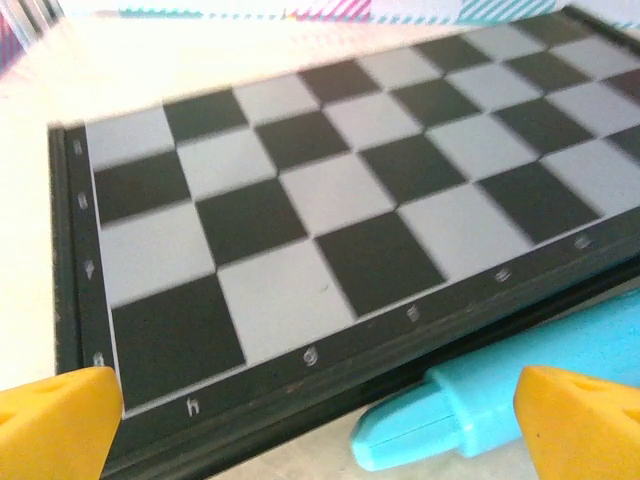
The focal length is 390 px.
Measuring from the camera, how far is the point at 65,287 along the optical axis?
0.480ft

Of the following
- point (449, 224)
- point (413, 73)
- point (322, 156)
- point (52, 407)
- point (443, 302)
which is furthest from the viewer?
point (413, 73)

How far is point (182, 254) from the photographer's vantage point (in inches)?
6.11

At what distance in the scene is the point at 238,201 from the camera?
6.77 inches

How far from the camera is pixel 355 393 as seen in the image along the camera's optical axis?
14.8 centimetres

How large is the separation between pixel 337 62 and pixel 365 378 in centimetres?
19.2

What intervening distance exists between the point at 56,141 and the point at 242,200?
10.7 cm

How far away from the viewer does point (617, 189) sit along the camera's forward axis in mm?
175

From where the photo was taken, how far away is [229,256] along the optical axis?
155 millimetres

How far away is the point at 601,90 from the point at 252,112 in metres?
0.20

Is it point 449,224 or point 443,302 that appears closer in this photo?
point 443,302

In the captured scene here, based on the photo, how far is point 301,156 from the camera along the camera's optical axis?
0.19 m

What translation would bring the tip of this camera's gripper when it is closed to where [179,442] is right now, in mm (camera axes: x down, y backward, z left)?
(25, -23, 41)

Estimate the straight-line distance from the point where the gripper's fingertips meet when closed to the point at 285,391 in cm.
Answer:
3.5

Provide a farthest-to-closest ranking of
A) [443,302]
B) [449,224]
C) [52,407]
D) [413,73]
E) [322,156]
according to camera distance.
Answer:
1. [413,73]
2. [322,156]
3. [449,224]
4. [443,302]
5. [52,407]

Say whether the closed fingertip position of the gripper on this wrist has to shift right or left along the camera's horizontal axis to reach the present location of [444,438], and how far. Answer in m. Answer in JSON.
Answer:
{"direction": "right", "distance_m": 0.042}

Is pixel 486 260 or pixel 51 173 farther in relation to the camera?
pixel 51 173

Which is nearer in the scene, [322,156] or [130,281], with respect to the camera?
[130,281]

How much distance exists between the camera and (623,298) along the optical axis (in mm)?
153

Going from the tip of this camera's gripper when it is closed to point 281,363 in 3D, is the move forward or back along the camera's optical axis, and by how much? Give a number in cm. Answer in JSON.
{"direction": "forward", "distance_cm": 3.6}

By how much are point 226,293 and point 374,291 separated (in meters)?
0.05

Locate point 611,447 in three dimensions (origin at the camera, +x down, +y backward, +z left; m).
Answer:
(0.035, -0.065, -0.050)

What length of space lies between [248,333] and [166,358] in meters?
0.03

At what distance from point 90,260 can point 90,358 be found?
0.138ft

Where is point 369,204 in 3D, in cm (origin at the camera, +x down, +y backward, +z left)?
(-1.6, -17.1, -2.4)

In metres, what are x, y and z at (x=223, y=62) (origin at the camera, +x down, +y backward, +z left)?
(-0.149, -0.325, 0.076)

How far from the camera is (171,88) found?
11.87 inches
